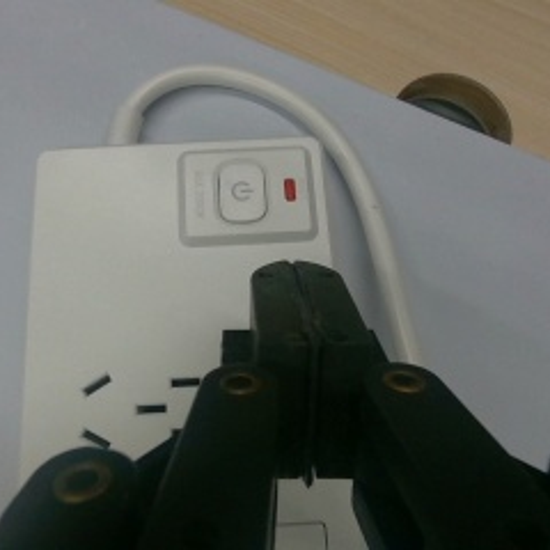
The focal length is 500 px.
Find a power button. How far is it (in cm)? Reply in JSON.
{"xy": [241, 193], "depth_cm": 14.3}
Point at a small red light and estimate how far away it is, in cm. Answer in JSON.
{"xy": [289, 189], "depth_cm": 14.3}
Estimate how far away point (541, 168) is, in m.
0.17
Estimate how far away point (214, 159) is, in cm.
14.6
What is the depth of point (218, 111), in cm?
18.0
